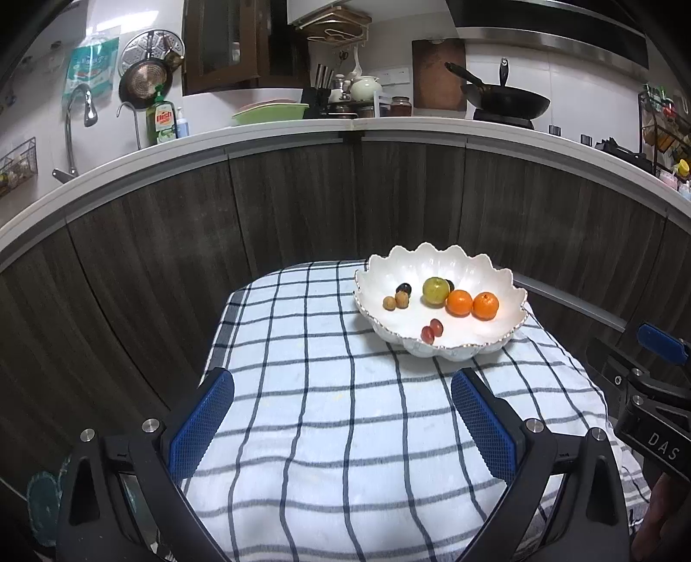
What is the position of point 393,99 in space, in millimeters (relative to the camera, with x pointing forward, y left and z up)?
(1003, -248, 929)

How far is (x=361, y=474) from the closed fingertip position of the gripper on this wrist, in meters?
0.177

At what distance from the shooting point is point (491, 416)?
71mm

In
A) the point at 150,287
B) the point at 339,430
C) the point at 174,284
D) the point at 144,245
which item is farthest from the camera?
the point at 174,284

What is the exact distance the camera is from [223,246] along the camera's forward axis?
594mm

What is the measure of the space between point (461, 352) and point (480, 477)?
0.152 m

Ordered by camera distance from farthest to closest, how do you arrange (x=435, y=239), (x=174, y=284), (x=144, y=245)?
(x=435, y=239), (x=174, y=284), (x=144, y=245)

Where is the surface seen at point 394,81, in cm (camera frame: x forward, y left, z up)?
(100.9, -26.7, 107.9)

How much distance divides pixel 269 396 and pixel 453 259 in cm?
41.0

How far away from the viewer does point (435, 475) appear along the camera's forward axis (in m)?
0.213

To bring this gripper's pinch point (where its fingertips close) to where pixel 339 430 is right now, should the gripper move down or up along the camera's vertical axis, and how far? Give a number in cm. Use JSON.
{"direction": "down", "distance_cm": 12.0}

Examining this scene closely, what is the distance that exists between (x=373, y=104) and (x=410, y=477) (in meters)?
1.323

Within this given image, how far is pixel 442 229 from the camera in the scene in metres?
0.723

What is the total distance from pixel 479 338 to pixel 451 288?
4.85 inches

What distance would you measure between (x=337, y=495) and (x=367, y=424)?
93 mm

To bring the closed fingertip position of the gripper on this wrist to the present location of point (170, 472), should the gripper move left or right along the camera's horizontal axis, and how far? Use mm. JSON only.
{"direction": "left", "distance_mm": 48}

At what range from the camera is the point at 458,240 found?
2.312 feet

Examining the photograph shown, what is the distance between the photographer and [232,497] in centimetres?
19.6

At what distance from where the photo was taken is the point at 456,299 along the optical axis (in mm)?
405

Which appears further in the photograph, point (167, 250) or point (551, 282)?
point (551, 282)

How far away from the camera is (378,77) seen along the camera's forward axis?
3.419 ft

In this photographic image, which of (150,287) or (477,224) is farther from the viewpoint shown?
(477,224)

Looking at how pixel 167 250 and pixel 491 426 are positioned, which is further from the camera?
pixel 167 250

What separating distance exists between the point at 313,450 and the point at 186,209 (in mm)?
527

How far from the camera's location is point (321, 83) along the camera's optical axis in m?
0.950

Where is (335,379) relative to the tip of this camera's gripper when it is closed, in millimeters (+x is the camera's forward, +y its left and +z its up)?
(207, 7, -78)

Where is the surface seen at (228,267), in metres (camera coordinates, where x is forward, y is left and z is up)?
(0.626, 0.286, 0.066)
